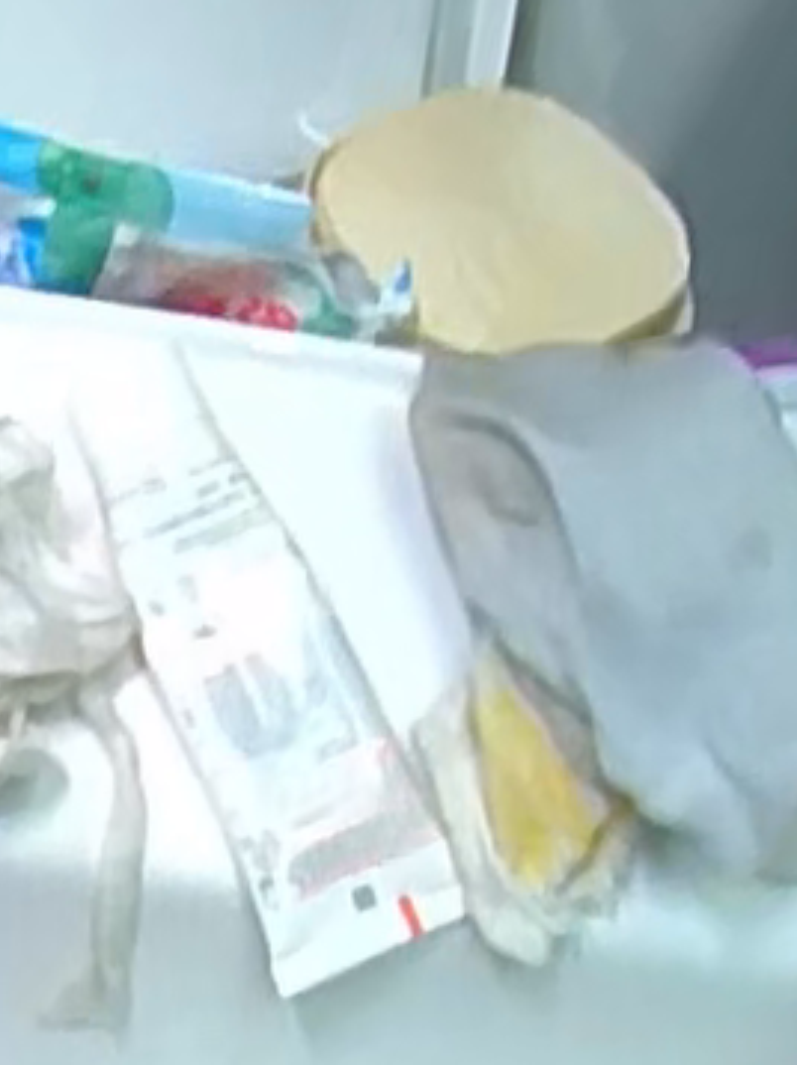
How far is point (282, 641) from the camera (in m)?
0.41
